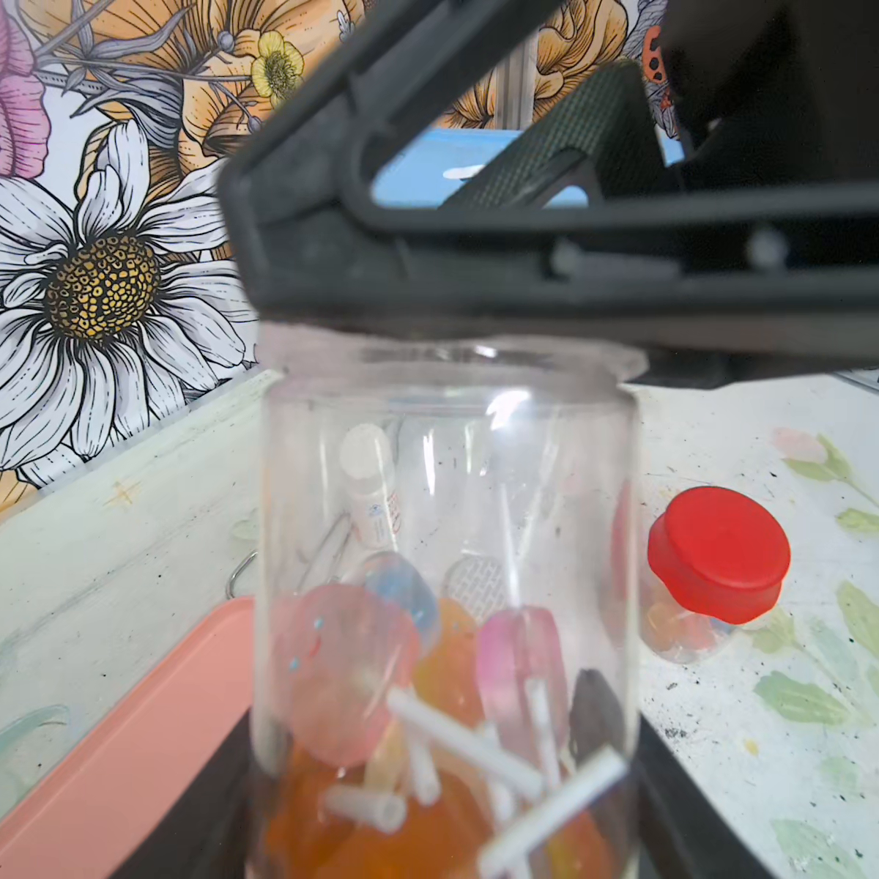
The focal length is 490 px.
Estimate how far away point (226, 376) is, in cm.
58.9
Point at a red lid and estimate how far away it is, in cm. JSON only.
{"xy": [719, 547], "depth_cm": 27.3}
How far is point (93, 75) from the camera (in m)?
0.39
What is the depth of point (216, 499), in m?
0.45
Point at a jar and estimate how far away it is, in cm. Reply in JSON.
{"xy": [407, 486], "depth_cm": 5.8}
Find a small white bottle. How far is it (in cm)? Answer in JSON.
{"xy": [368, 465], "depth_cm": 5.9}
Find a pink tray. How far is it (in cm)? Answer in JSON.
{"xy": [104, 798], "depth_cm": 29.3}
